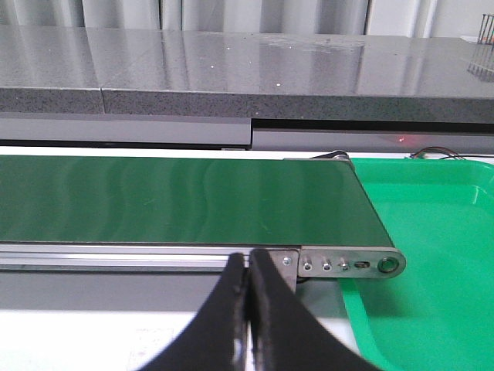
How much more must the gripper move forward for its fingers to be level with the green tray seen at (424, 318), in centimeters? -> approx. 16.0 cm
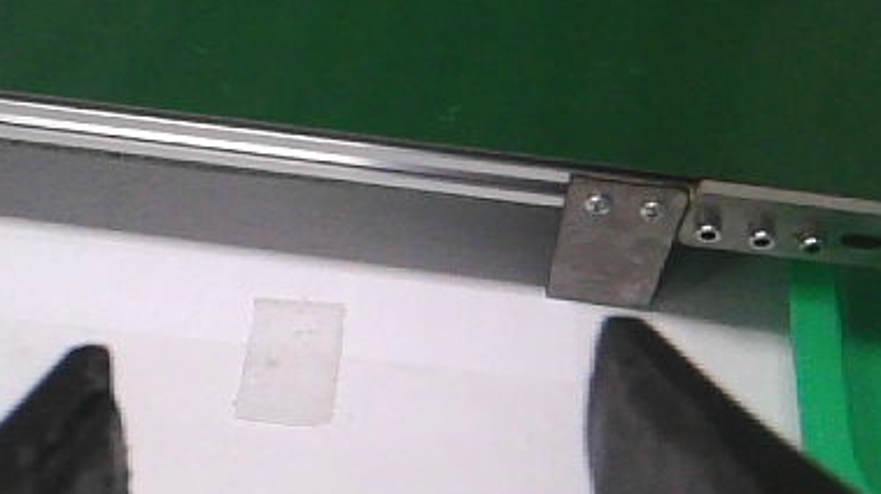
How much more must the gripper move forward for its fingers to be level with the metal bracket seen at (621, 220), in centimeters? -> approx. 20.8 cm
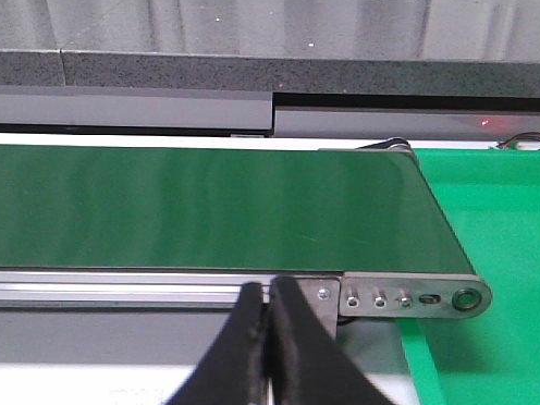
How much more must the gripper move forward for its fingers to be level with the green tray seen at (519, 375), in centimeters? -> approx. 15.9 cm
